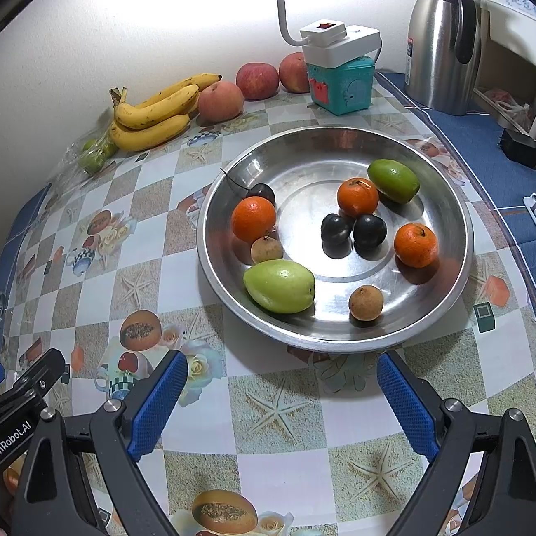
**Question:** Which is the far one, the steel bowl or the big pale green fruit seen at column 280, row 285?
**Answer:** The steel bowl.

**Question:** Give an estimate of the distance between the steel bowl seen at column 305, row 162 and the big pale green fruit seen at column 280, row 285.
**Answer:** About 163mm.

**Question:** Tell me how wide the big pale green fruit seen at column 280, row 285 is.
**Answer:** About 50mm.

